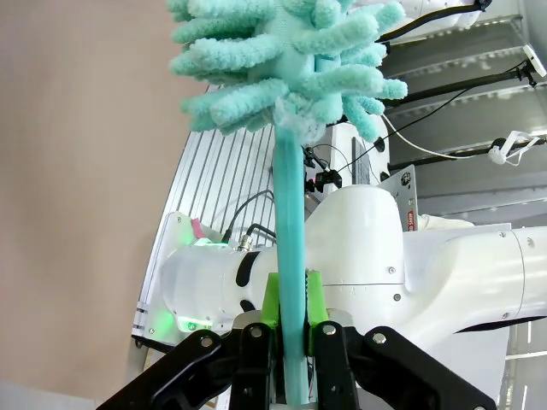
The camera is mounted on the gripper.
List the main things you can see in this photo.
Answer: A teal fluffy duster, a black gripper with green fingertips, a white robot arm, a ridged metal panel, and some cables are in view.
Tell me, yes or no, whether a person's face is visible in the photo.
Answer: No, there is no person's face visible.
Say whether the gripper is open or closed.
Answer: The gripper is closed around a teal handle.
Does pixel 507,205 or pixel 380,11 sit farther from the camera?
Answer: pixel 507,205
